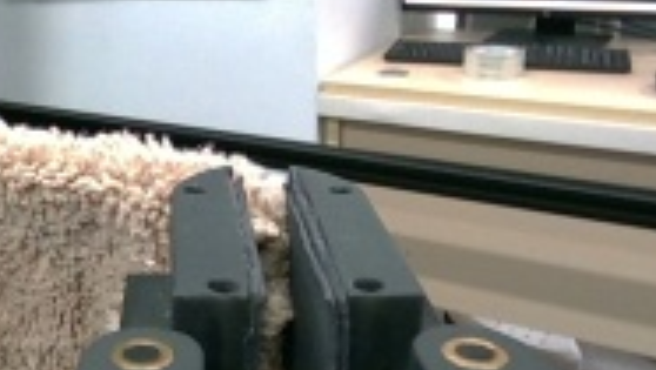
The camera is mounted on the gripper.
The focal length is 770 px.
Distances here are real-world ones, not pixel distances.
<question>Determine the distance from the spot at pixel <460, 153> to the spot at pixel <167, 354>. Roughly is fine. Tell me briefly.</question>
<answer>Just about 1.3m.</answer>
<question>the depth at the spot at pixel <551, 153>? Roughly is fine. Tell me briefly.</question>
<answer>Approximately 1.3m.</answer>
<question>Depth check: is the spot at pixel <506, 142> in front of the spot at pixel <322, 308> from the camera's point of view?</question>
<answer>No</answer>
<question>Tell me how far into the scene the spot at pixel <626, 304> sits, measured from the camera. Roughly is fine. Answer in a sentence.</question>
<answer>The depth is 1.3m.</answer>
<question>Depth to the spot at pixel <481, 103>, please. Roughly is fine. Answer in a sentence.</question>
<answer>The depth is 1.3m.</answer>
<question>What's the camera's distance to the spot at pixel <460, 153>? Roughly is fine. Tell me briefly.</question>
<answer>Maybe 1.3m.</answer>
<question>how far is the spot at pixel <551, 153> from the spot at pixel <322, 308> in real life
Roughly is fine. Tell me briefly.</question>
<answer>Around 1.2m.</answer>
